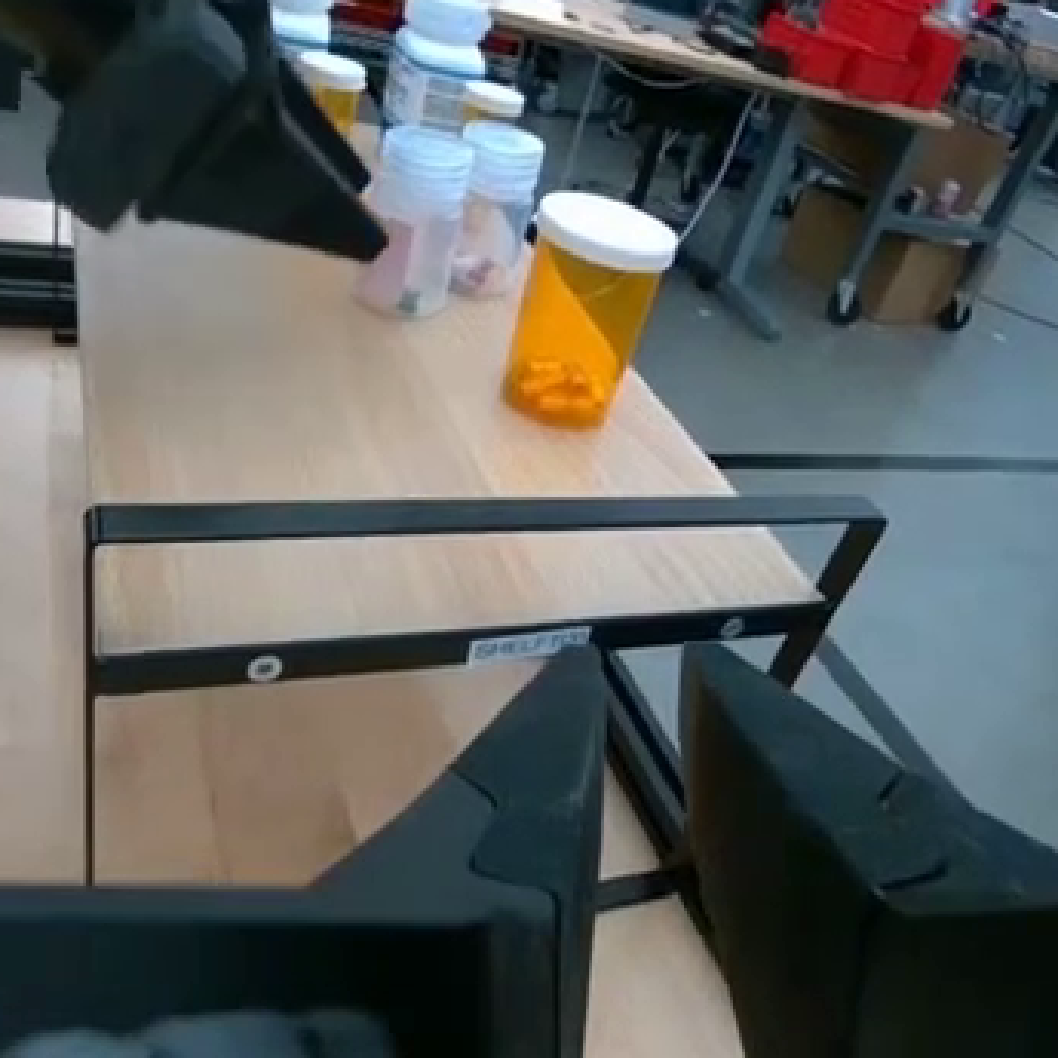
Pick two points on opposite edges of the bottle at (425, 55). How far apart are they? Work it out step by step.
Actual span ≈ 4.2 cm
Endpoints: (394, 51), (482, 63)
Span in the image = √((482 - 394)² + (63 - 51)²) = 89 px
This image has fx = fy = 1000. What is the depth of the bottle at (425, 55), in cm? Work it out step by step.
Distance from the camera = focal length × actual span / span in the image = 1000 × 4.2 / 89 = 47.2 cm
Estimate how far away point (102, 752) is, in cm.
35.7
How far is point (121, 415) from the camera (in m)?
0.273
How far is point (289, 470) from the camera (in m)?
0.274
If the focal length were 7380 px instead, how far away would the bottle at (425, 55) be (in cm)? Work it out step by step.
Distance from the camera = focal length × actual span / span in the image = 7380 × 4.2 / 89 = 348.3 cm
